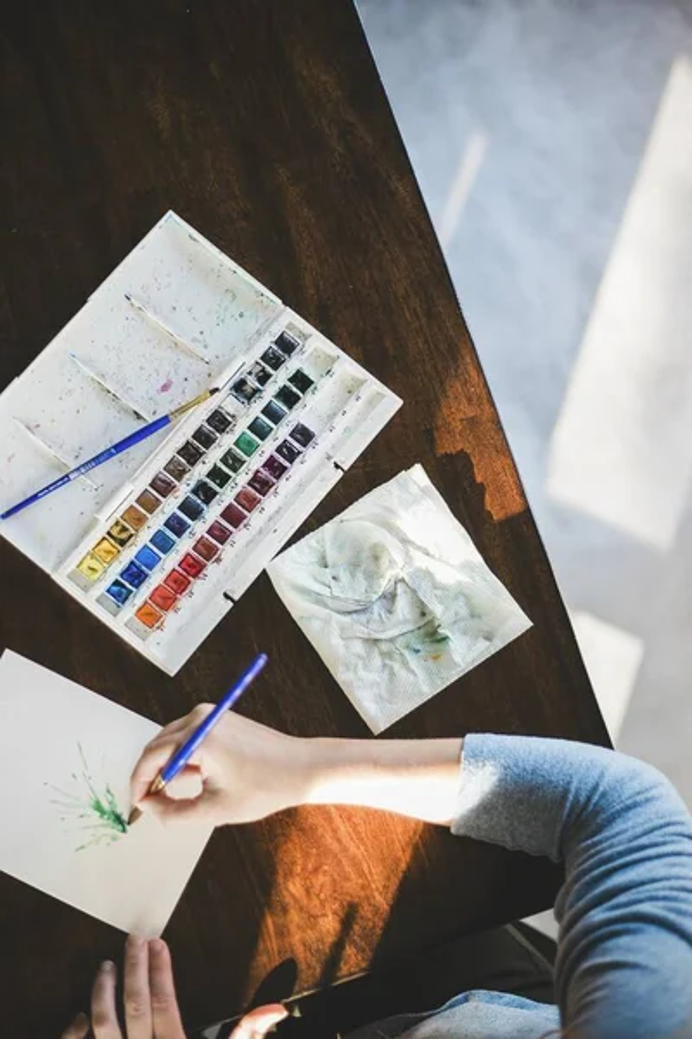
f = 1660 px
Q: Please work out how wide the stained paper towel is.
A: About 0.14 m
